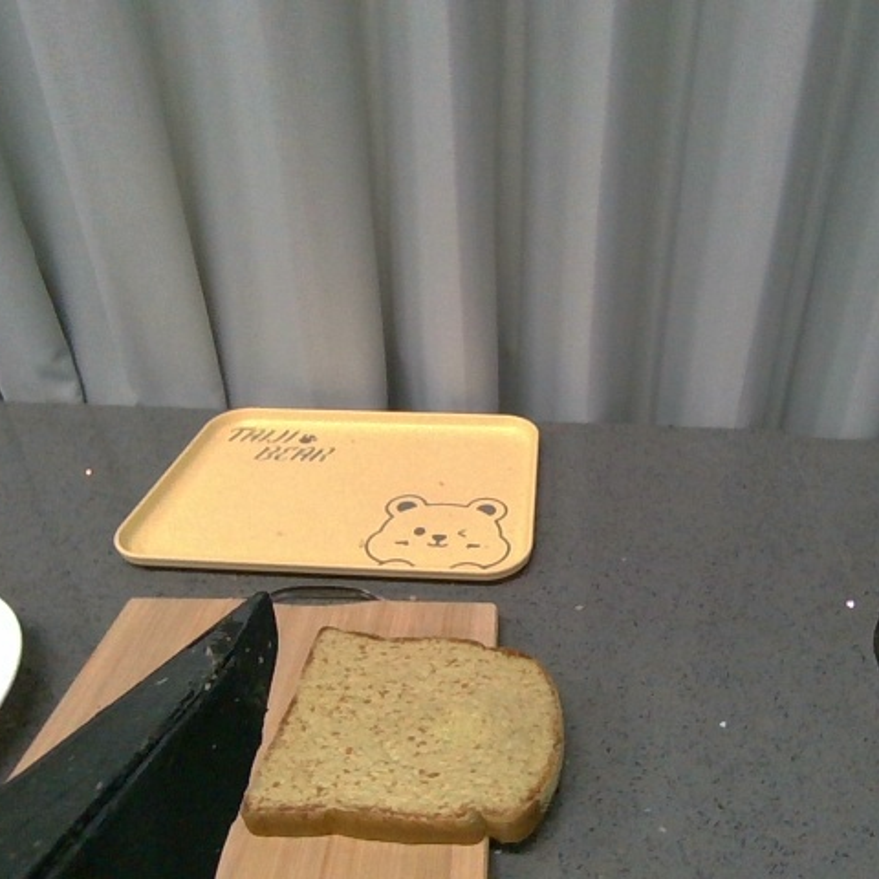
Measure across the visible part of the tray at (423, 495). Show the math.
Physical size ≈ 31.5 cm
Opposite edges: (157, 483), (533, 500)
Size in the image = √((533 − 157)² + (500 − 483)²) = 376 px
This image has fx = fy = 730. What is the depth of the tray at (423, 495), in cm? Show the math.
Depth = focal length × physical size ÷ size in the image = 730 × 31.5 ÷ 376 = 61.2 cm
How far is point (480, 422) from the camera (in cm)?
70.2
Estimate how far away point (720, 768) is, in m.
0.382
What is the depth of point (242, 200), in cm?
62.8
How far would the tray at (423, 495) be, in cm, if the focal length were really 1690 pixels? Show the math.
Depth = focal length × physical size ÷ size in the image = 1690 × 31.5 ÷ 376 = 141.6 cm
